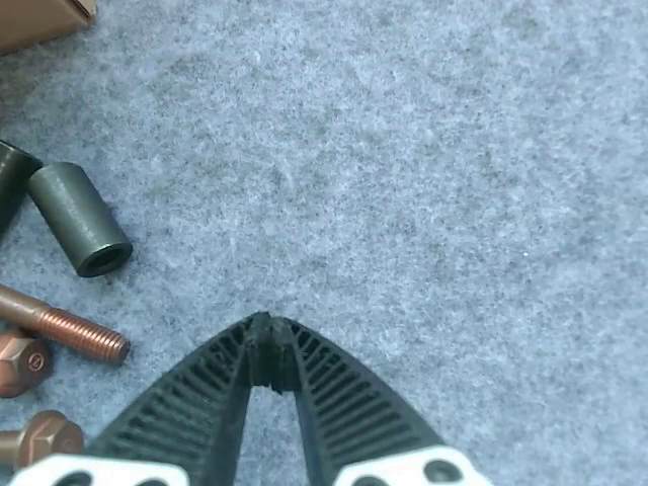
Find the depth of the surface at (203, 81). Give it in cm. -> about 16.7 centimeters
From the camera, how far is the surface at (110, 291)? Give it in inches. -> about 6.3 inches
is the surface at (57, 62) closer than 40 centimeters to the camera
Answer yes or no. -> yes
